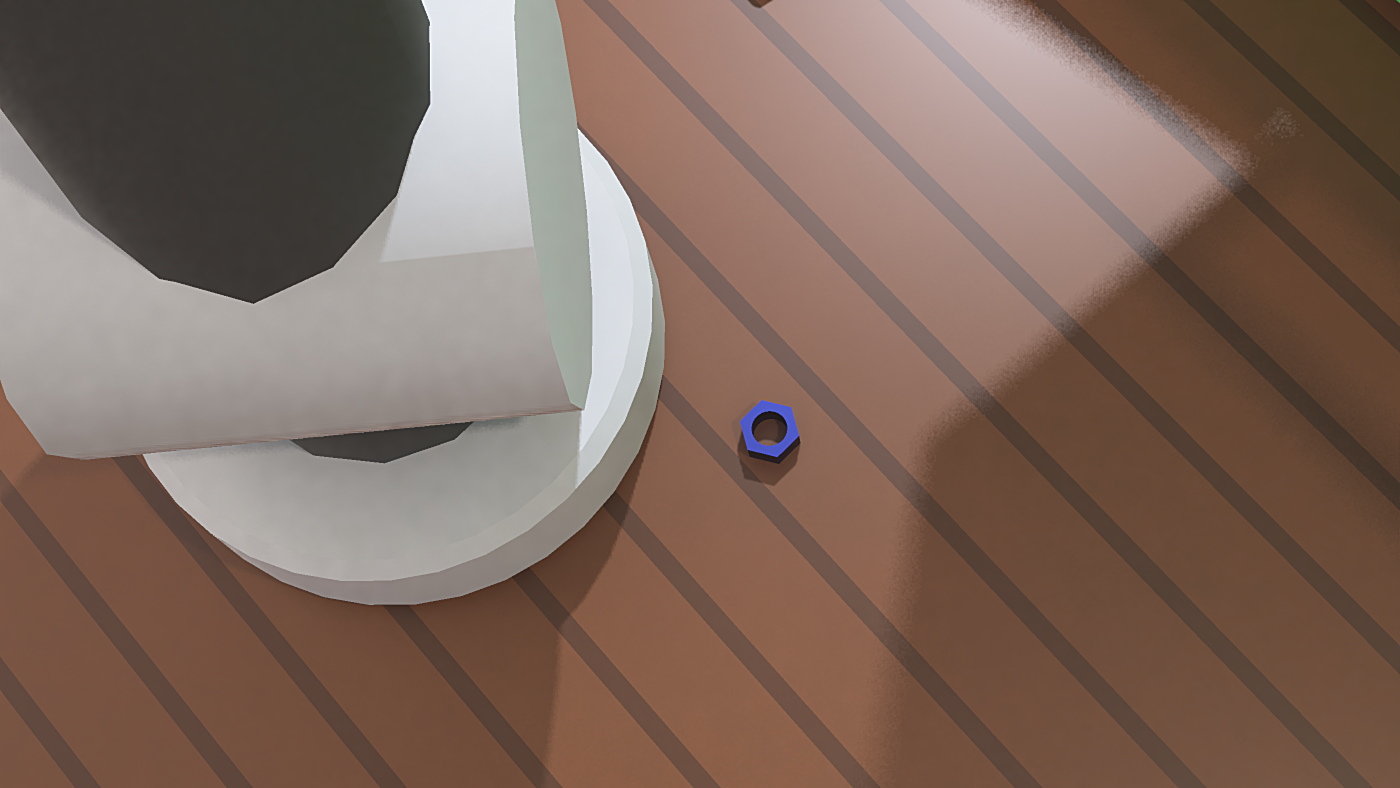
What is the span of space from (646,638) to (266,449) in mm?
100

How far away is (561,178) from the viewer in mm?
485

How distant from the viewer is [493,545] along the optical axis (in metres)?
0.53

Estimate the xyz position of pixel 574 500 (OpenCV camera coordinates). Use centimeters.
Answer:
(-2.9, 2.5, 53.9)

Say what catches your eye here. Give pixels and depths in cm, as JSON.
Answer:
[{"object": "nut", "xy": [761, 415], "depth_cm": 56.2}]

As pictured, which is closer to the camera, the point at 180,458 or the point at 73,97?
the point at 73,97

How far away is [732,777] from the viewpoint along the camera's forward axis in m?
0.54

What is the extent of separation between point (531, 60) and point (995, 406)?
0.540 ft

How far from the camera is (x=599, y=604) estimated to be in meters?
0.56

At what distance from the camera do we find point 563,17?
60.3 centimetres

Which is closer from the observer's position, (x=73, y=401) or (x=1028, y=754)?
(x=73, y=401)

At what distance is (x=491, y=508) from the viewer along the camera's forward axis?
0.53 m

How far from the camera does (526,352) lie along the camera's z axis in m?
0.45

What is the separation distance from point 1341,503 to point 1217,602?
0.04 m

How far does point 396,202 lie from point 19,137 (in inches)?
2.87

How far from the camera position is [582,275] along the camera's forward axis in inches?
19.91

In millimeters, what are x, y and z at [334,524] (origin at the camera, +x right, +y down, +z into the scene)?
(-84, 30, 533)
